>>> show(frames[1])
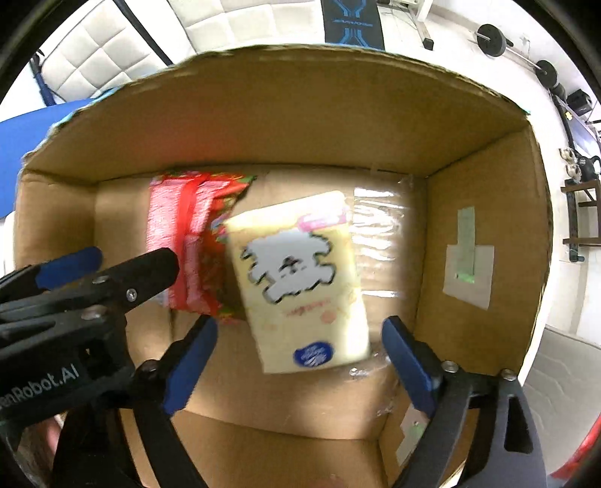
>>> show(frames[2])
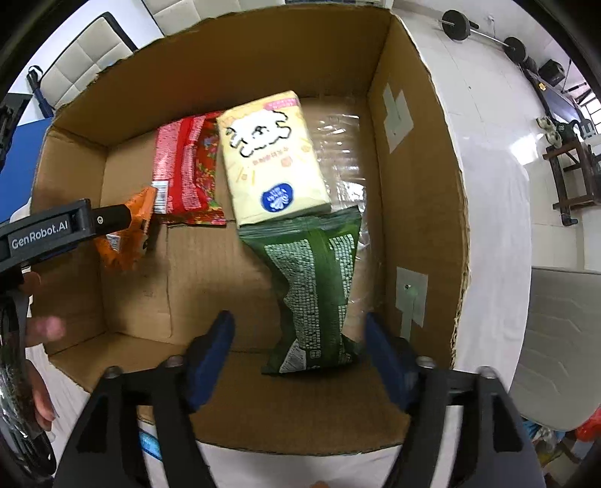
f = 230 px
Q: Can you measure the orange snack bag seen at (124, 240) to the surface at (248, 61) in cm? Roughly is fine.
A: 16 cm
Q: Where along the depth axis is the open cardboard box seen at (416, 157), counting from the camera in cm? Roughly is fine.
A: 11 cm
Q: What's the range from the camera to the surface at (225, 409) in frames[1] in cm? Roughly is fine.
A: 18 cm
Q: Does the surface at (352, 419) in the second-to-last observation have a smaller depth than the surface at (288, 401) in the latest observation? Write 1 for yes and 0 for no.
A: 0
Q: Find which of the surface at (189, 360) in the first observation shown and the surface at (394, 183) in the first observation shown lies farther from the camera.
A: The surface at (394, 183) in the first observation shown
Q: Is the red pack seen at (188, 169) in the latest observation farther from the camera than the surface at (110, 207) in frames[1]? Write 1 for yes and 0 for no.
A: 0
